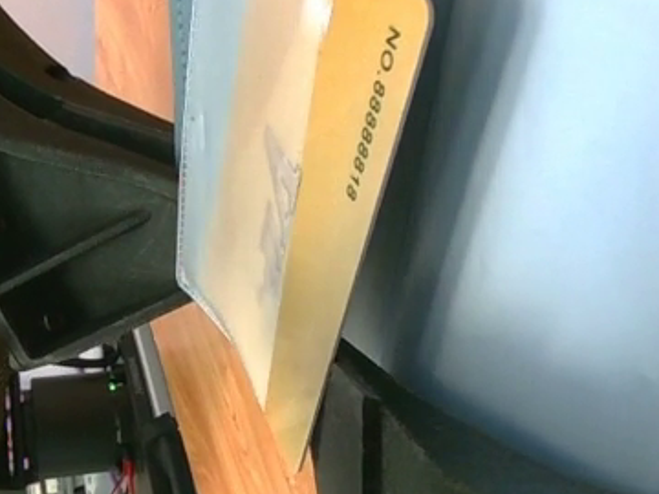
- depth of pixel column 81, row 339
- ~19.4 centimeters.
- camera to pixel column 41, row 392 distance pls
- ~44.4 centimeters.
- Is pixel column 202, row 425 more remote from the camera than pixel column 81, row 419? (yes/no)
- No.
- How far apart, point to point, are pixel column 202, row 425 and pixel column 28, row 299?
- ~14.4 centimeters.
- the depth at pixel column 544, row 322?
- ~9.6 centimeters.
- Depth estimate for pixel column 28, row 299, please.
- ~19.7 centimeters.
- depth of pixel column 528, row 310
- ~9.9 centimeters.
